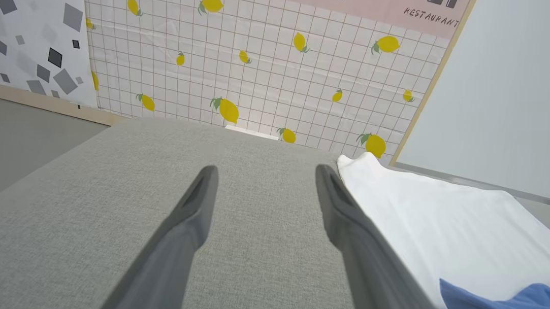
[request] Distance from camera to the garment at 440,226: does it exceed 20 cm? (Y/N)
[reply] Y.
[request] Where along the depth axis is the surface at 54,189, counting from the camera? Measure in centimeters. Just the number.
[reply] 27.0
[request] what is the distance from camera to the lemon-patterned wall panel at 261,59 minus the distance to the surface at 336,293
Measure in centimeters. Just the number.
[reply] 66.2
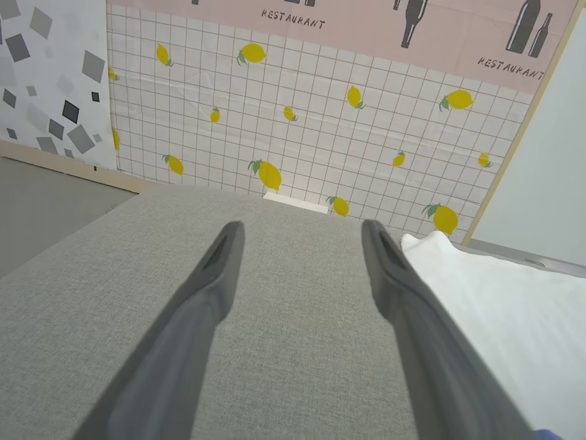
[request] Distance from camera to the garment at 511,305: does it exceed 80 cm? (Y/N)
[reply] N.
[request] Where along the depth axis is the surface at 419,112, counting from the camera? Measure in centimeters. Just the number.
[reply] 84.8
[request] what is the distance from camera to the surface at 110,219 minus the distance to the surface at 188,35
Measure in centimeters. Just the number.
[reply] -46.1
